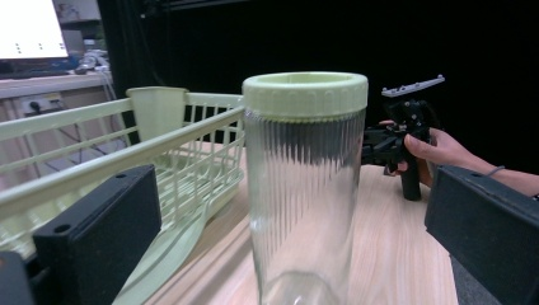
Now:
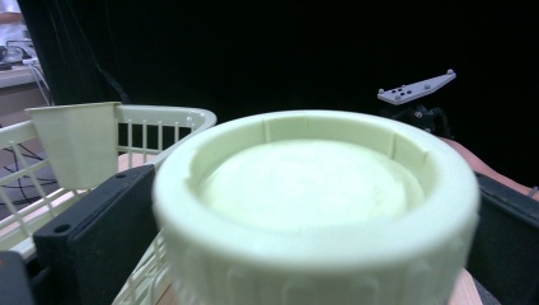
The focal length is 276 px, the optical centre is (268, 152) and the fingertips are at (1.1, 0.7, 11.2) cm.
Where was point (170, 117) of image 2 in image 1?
[225, 101]
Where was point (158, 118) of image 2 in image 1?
[215, 102]
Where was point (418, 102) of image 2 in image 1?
[411, 95]
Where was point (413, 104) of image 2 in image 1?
[406, 96]
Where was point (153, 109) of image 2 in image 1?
[211, 95]
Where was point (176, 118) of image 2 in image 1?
[228, 101]
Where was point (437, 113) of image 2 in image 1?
[423, 104]
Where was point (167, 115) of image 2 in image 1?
[222, 99]
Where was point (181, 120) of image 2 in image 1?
[232, 102]
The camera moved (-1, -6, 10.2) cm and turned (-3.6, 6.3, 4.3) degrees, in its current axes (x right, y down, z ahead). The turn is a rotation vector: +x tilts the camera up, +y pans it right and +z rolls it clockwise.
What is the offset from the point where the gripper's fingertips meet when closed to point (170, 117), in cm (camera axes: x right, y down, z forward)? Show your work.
In image 1: (225, 101)
Lens distortion: small
Without the rotation = (225, 101) rotated by (3.6, -6.3, -4.3) degrees = (188, 86)
Parallax in y = 86 - 117 = -31 px
Pixels from centre = 86 - 152 = -66 px
Depth = (focal length × move down - pixels from centre × move ahead) / parallax = (276 × (-6) - (-66) × 10.2) / (-31) = (-1656 - (-673.2)) / (-31) = -982.8 / (-31) = 31.7 cm
Right of the camera = (x - centre x) × depth / focal length = (170 - 268) × 31.7 / 276 = -11.3 cm
Down from the camera = (y - centre y) × depth / focal length = (117 - 152) × 31.7 / 276 = -4.0 cm
Offset = (right, down, depth) - fingertips = (-11.3, -4.0, 31.7) - (1.1, 0.7, 11.2) = (-12.4, -4.7, 20.5) cm
Between the fingers? no
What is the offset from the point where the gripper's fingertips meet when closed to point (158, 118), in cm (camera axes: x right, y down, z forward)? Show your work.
In image 1: (215, 102)
Lens distortion: small
Without the rotation = (215, 102) rotated by (3.6, -6.3, -4.3) degrees = (177, 88)
Parallax in y = 88 - 118 = -30 px
Pixels from centre = 88 - 152 = -64 px
Depth = (focal length × move down - pixels from centre × move ahead) / parallax = (276 × (-6) - (-64) × 10.2) / (-30) = (-1656 - (-652.8)) / (-30) = -1003.2 / (-30) = 33.4 cm
Right of the camera = (x - centre x) × depth / focal length = (158 - 268) × 33.4 / 276 = -13.3 cm
Down from the camera = (y - centre y) × depth / focal length = (118 - 152) × 33.4 / 276 = -4.1 cm
Offset = (right, down, depth) - fingertips = (-13.3, -4.1, 33.4) - (1.1, 0.7, 11.2) = (-14.4, -4.8, 22.2) cm
Between the fingers? no
